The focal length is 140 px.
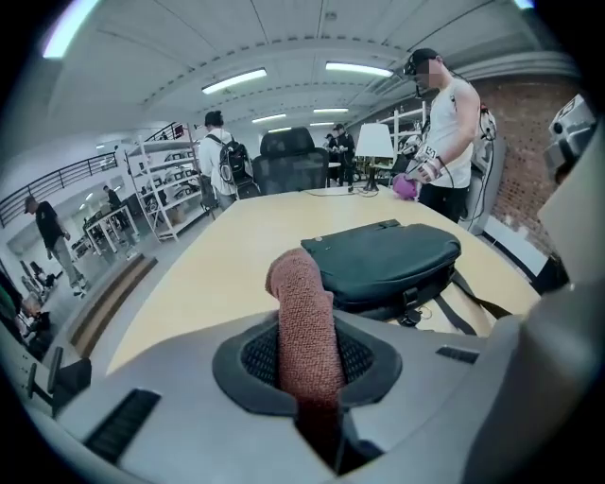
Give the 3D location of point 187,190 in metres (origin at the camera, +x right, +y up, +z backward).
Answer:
(-2.647, 1.137, -2.677)

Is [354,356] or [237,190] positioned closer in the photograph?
[354,356]

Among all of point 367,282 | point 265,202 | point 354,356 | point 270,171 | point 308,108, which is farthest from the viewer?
point 308,108

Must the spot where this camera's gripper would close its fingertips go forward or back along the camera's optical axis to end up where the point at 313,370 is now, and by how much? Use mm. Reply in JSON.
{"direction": "back", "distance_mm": 47}

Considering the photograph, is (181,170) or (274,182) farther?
(181,170)

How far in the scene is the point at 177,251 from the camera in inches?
72.38

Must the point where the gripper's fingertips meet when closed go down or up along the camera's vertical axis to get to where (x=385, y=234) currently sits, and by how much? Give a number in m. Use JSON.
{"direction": "up", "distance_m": 0.064}

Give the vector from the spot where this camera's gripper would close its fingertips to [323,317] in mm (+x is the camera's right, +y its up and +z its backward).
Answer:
(5, 6, 29)

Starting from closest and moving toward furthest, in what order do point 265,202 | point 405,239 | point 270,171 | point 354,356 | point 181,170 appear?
point 354,356, point 405,239, point 265,202, point 270,171, point 181,170

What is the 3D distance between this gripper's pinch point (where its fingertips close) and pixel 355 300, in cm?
9.2

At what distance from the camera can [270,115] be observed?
163.50 inches

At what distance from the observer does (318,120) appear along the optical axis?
4311 millimetres

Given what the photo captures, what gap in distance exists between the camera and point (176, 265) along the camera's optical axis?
1.153 ft

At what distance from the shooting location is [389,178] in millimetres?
2535

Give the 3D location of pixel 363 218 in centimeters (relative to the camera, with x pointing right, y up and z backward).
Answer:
(21.3, 7.3, -47.3)

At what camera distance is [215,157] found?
3.212ft

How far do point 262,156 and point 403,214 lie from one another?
89.5 centimetres

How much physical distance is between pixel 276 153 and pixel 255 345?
3.353 ft

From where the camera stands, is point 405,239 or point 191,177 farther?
point 191,177

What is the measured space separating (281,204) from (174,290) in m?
0.565

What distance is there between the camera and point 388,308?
0.173 metres

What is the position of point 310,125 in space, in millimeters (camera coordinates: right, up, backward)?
(294, 4200, -4406)

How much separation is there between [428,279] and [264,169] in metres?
1.016

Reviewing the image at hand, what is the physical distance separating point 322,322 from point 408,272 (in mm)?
154

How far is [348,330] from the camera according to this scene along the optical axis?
0.074 meters

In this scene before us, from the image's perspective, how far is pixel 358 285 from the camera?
0.576 ft

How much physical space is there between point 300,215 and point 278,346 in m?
0.505
